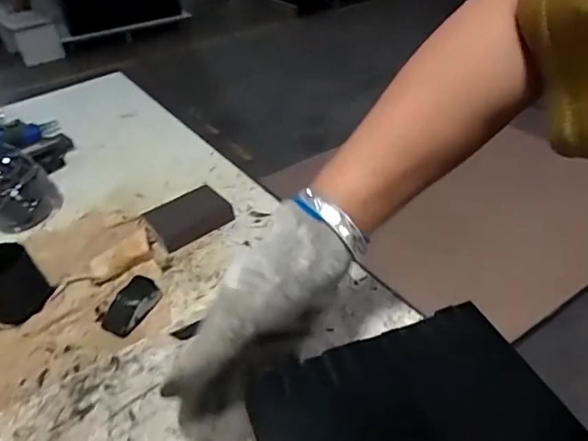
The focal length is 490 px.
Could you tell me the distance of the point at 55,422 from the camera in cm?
41.7

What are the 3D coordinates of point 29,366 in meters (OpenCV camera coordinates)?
(-0.257, 0.142, 0.479)

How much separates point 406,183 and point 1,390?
0.419 m

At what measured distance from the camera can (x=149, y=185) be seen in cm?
75.6

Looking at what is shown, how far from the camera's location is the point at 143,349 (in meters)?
0.471

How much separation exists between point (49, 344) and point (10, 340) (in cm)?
3.5

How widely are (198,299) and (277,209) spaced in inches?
6.75

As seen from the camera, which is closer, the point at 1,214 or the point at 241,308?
the point at 241,308

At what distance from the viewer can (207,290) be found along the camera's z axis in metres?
0.550

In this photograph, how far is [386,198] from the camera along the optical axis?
1.069 feet

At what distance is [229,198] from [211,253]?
11.3cm

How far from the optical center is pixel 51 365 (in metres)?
0.476

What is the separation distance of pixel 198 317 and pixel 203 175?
0.293 m

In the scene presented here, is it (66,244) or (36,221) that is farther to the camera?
(36,221)

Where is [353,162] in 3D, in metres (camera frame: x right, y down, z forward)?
(0.038, -0.037, 0.313)

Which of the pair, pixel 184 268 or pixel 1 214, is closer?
pixel 184 268

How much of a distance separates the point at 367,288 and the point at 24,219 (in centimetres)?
47.9

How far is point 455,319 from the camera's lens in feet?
0.954

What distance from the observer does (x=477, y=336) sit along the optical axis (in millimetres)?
283

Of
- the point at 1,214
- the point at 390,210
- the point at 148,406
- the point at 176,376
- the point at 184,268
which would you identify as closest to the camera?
the point at 176,376

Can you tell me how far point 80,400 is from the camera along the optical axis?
0.432 meters

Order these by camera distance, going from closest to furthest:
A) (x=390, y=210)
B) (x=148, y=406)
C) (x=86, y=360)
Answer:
(x=390, y=210) → (x=148, y=406) → (x=86, y=360)

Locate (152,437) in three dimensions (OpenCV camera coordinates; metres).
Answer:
(-0.114, 0.175, 0.397)
